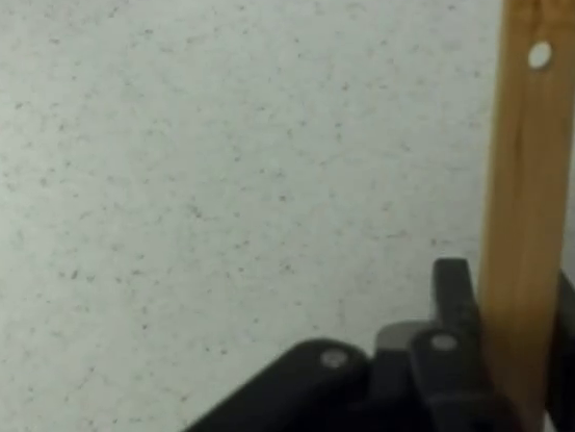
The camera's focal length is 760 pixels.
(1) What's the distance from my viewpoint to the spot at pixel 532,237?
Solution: 13 cm
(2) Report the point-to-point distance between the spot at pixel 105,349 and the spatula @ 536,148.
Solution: 21 cm
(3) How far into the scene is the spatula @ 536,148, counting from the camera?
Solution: 13 cm
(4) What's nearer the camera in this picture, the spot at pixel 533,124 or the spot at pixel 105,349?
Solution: the spot at pixel 533,124
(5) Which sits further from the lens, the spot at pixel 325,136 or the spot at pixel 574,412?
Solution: the spot at pixel 325,136
